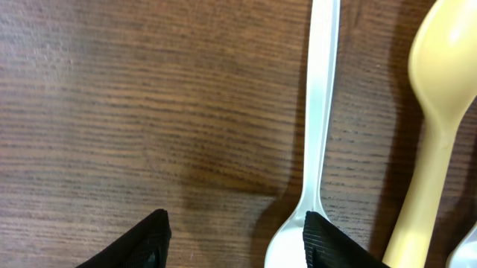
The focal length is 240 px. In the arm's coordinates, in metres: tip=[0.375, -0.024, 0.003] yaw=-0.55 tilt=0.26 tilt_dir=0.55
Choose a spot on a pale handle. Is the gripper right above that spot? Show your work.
Pale handle: at (408, 246)
Going straight down, the gripper lands at: (232, 204)
Offset right in the image ≈ 0.077 m
Offset up in the image ≈ -0.017 m
Image right, in the arm's axes = (cos(yaw), sin(yaw)) = (cos(-0.55), sin(-0.55)) = (0.853, -0.523)
Image up, in the arm's axes = (-sin(yaw), cos(yaw)) = (0.523, 0.853)
Move = offset right × image right + offset up × image up = 0.077 × (0.853, -0.523) + (-0.017) × (0.523, 0.853) = (0.057, -0.055) m
Goal = tip + move = (0.375, -0.024) + (0.057, -0.055) = (0.432, -0.079) m
Distance to move = √(0.057² + (-0.055)²) = 0.079 m
Lined up (within 0.02 m)? 0.079 ≥ 0.02, so no
